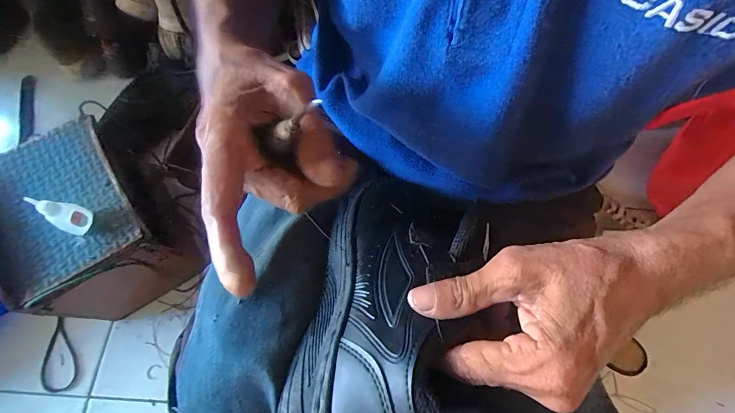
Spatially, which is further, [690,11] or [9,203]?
[9,203]

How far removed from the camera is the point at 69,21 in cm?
69.6

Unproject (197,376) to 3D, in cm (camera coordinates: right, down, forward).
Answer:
(-9.4, 9.4, 20.0)

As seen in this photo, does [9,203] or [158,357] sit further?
[158,357]

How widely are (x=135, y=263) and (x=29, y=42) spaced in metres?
0.632

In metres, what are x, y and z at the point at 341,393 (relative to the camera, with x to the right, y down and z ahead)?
(-0.013, 0.093, 0.179)

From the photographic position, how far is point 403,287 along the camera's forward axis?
21.0 centimetres

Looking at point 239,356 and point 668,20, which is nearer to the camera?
point 668,20

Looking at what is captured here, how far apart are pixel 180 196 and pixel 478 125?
0.630 meters

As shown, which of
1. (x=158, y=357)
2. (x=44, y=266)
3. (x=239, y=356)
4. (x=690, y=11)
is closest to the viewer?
(x=690, y=11)

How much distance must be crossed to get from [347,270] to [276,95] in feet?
0.369

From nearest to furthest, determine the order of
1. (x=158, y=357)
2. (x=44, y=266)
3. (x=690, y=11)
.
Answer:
(x=690, y=11)
(x=44, y=266)
(x=158, y=357)

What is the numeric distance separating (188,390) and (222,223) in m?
0.113

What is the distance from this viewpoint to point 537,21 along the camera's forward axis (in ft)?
0.542

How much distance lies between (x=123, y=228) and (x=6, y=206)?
0.153 meters

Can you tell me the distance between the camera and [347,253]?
0.239 m

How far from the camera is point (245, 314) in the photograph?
0.699ft

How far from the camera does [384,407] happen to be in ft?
0.554

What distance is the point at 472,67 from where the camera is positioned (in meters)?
0.203

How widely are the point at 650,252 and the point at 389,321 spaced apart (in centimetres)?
13.4

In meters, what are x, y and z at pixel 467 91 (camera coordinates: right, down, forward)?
(0.061, -0.070, 0.219)

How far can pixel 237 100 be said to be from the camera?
17.9 cm

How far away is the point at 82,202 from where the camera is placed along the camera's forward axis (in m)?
0.481
